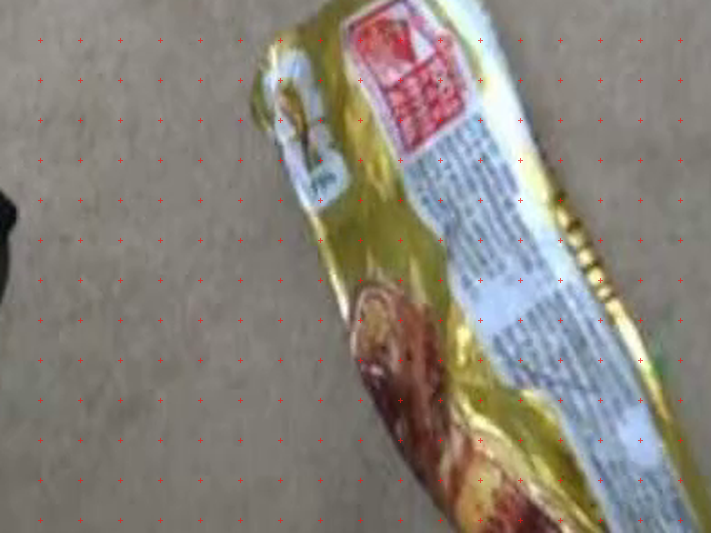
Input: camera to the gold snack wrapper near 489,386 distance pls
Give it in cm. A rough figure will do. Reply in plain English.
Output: It's 23cm away.
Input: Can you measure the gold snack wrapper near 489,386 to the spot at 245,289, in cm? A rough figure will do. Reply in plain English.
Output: Just about 7cm.
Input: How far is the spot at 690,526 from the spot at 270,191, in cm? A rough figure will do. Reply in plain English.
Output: roughly 13cm
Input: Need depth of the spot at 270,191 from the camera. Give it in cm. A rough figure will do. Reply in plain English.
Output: About 26cm from the camera.
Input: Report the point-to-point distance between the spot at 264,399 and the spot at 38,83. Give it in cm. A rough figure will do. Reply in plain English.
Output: Looks like 11cm.
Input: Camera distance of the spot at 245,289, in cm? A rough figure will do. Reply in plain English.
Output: The spot at 245,289 sits about 26cm away.
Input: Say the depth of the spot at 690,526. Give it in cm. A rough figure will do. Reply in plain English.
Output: Around 22cm.
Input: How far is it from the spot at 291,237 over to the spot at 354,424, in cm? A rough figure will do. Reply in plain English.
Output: Around 5cm, point to point.
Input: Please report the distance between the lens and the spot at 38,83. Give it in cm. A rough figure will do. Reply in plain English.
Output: About 28cm from the camera.
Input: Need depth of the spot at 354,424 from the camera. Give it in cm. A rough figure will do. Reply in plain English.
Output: Somewhere near 25cm.
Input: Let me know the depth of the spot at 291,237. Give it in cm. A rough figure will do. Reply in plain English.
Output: Approximately 26cm.
